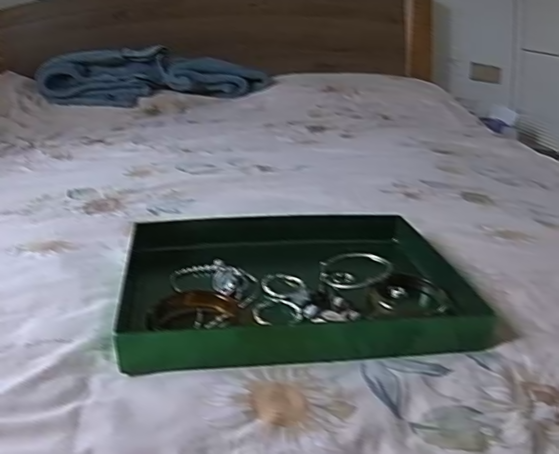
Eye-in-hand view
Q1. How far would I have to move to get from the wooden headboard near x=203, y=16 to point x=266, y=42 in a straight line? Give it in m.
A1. 0.26 metres

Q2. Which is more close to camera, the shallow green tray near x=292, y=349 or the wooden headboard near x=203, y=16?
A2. the shallow green tray

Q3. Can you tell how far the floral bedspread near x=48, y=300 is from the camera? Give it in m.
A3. 0.43 metres

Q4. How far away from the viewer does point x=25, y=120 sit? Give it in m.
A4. 1.41 metres

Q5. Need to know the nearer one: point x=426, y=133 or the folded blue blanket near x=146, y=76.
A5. point x=426, y=133

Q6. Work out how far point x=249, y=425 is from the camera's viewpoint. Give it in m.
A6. 0.29 metres

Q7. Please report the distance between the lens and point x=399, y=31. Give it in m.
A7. 1.96 metres

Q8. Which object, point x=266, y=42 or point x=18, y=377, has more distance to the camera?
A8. point x=266, y=42

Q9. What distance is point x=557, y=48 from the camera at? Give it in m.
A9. 1.84 metres

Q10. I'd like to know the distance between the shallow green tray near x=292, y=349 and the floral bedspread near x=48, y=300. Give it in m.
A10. 0.24 metres

